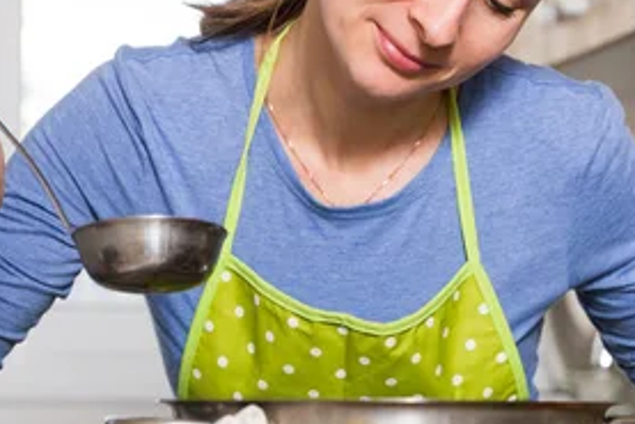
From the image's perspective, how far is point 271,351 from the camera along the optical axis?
1455 millimetres

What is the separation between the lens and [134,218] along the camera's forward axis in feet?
3.70

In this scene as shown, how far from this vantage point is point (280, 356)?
1.45 m

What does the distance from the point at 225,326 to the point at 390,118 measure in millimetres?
235

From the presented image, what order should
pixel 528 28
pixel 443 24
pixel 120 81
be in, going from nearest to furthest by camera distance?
pixel 443 24 < pixel 120 81 < pixel 528 28

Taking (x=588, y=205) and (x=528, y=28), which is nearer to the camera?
(x=588, y=205)

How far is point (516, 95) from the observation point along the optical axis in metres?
1.53

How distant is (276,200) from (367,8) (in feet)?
0.81

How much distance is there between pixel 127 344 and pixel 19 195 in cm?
163

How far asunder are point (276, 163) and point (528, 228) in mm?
224

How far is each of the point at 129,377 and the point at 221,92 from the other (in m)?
1.61

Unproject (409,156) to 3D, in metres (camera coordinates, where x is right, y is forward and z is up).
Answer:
(0.08, 1.53, 0.05)

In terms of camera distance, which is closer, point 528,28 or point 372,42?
point 372,42

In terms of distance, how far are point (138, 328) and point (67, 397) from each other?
0.18 m

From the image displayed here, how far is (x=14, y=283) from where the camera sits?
1.44 meters

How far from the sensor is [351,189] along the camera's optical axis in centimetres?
151

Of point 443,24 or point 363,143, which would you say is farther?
point 363,143

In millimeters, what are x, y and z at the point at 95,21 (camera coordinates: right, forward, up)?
(-387, 3027, 332)

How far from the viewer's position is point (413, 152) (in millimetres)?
1527

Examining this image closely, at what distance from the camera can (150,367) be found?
3064 mm

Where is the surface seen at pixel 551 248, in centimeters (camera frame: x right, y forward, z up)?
(20, 150, -3)

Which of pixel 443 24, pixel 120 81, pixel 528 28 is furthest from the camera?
pixel 528 28

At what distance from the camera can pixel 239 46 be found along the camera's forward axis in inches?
60.7
